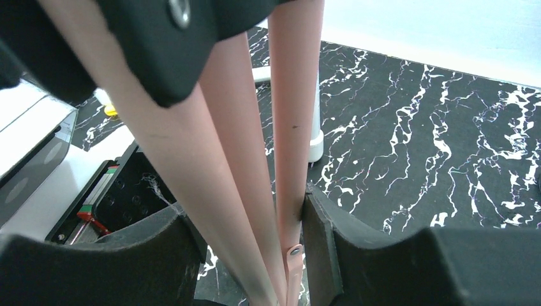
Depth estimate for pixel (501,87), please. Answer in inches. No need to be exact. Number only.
17
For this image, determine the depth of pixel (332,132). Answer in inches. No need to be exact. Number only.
17
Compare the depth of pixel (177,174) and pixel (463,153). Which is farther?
pixel (463,153)
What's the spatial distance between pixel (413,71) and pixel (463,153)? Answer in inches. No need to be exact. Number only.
7
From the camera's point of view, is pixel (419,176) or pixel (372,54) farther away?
pixel (372,54)
